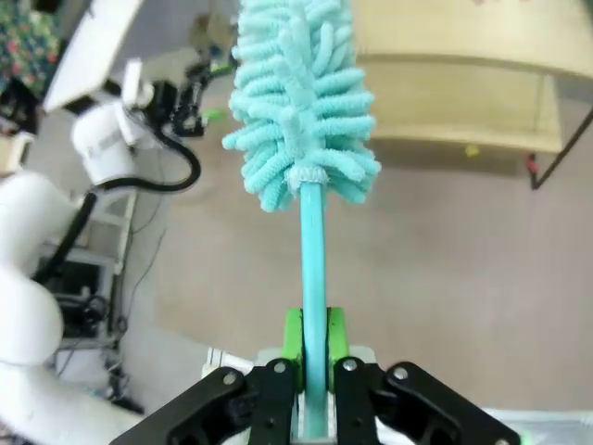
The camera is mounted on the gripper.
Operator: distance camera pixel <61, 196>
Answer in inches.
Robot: 17.3 inches
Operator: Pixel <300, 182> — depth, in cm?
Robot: 12.8 centimeters
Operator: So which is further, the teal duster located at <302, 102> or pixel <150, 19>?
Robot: Pixel <150, 19>
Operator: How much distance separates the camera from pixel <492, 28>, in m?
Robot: 0.237 meters
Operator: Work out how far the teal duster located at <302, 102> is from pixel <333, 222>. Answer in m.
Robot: 0.513 meters
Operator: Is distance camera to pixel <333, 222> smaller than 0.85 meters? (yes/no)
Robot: Yes
